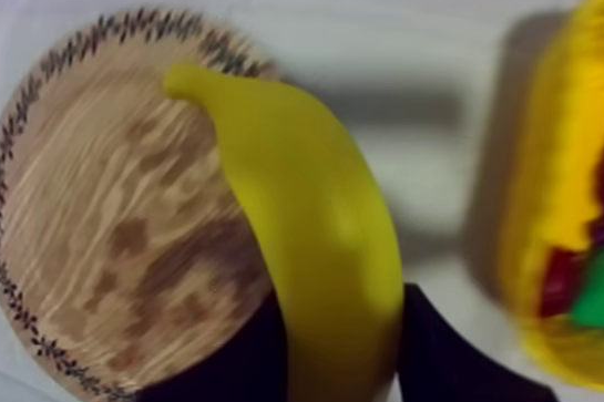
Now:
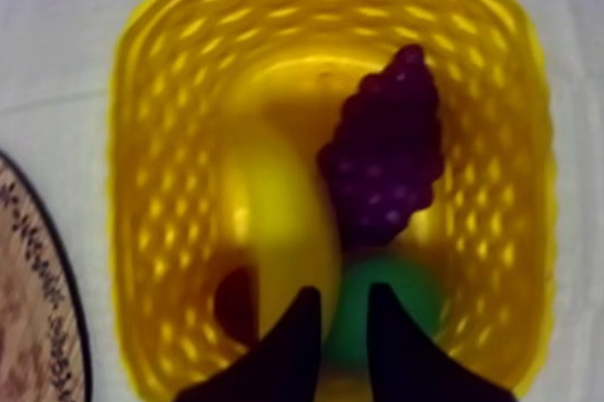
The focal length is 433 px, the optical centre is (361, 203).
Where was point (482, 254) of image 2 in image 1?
out of view
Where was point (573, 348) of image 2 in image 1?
out of view
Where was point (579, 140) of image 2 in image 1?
out of view
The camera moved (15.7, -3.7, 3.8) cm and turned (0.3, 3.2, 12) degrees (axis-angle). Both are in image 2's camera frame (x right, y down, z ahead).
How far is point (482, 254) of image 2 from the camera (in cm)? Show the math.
In image 1: out of view, so can't triangulate
Depth ≈ 21.3 cm
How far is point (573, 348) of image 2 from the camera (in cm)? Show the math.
In image 1: out of view, so can't triangulate
Depth ≈ 26.6 cm
